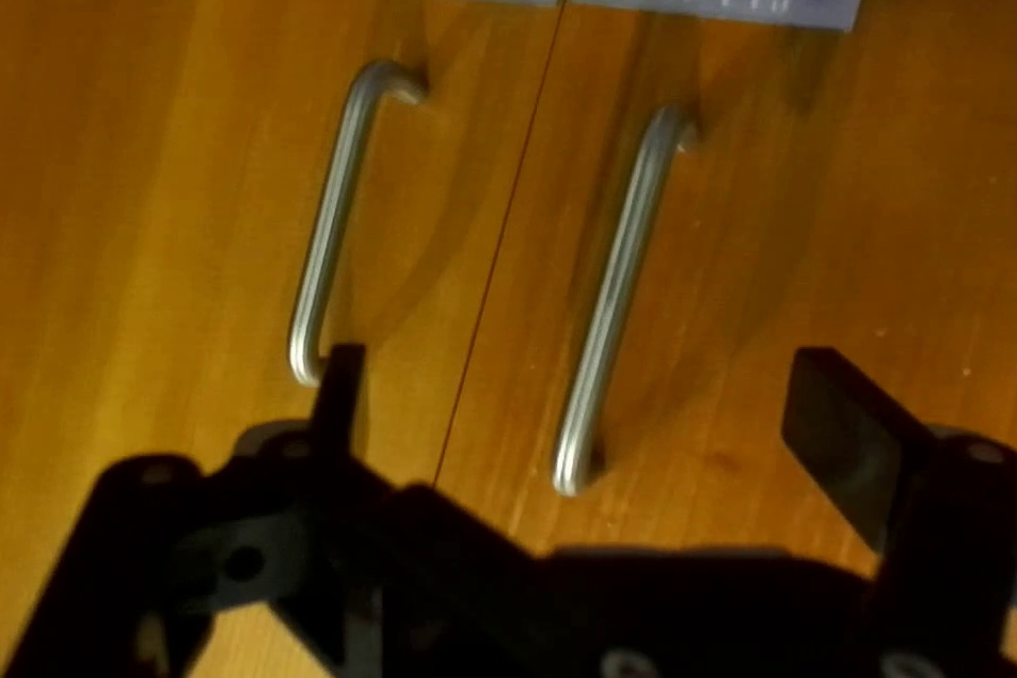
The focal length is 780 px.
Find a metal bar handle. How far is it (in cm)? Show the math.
Position in the image: (622, 294)
Opposite edges: (567, 496), (674, 107)
Size in the image = sqrt((674 - 567)^2 + (496 - 107)^2) = 403 px
Actual size: about 10.0 cm
Distance = focal length * actual size / size in the image = 780 * 10.0 / 403 = 19.4 cm
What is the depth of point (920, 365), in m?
0.190
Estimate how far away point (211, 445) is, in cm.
28.6
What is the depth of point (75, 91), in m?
0.329
